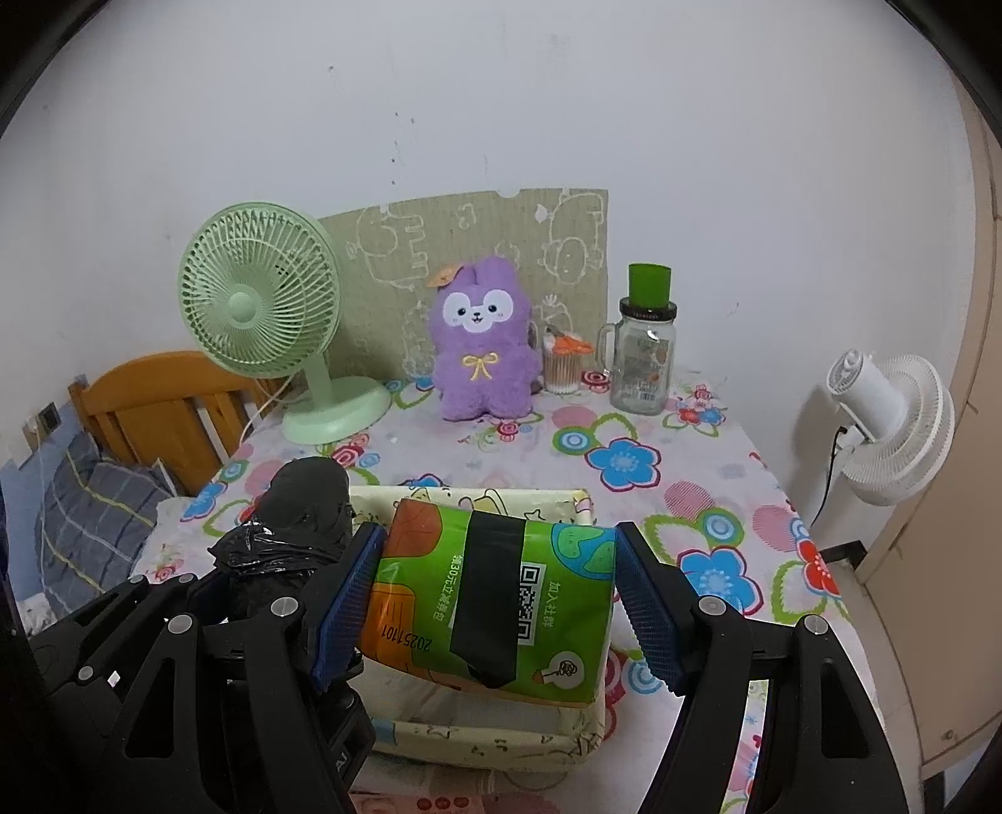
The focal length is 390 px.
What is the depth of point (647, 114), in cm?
37.8
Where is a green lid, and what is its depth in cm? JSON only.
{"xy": [649, 278], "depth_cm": 39.4}
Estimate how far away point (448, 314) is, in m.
0.482
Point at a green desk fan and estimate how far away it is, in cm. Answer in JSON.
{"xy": [258, 292], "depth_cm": 32.9}
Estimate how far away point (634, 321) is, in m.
0.424
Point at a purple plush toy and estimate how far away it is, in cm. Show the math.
Location: (488, 369)
Opposite edges: (433, 341), (527, 335)
Size in pixels = √((527 − 433)² + (341 − 335)²) = 94 px
True size ≈ 12.2 cm
Depth = focal length × true size ÷ size in pixels = 390 × 12.2 ÷ 94 = 50.6 cm
